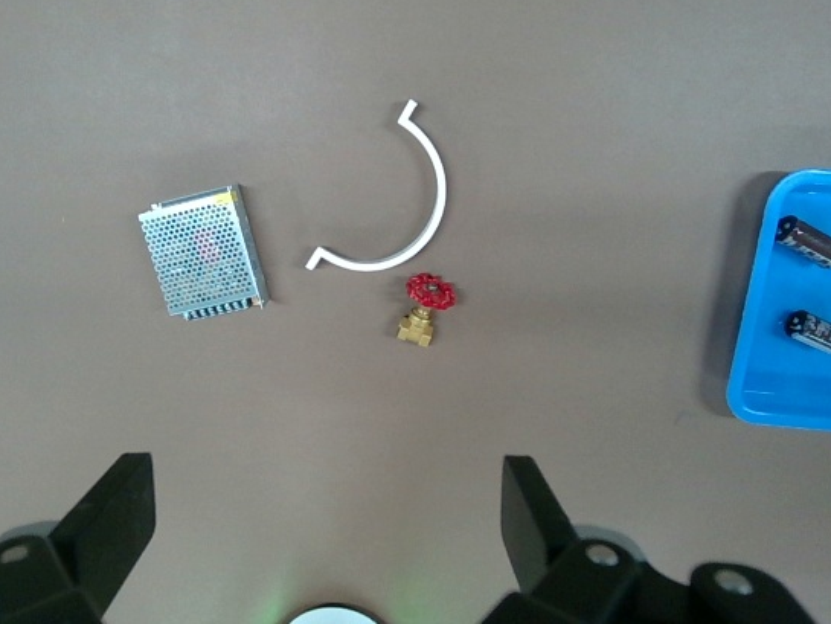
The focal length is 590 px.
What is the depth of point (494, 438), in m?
0.66
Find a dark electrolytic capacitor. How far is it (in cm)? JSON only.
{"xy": [795, 234], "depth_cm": 55.8}
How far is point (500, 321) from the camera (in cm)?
63.0
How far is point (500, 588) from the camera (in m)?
0.70
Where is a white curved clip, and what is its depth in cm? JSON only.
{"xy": [320, 254], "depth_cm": 60.3}
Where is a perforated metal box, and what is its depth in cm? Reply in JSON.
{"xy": [198, 234], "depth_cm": 59.3}
